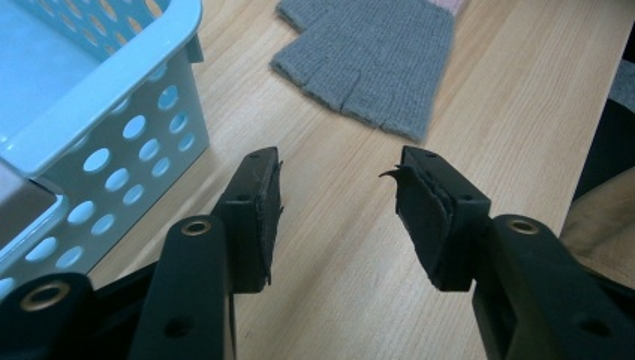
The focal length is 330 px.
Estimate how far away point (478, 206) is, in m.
0.075
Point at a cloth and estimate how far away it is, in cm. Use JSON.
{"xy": [364, 60], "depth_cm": 19.0}
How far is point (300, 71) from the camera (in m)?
0.183
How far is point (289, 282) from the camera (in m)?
0.143
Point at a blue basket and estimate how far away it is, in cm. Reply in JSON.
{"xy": [104, 138], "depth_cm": 9.7}
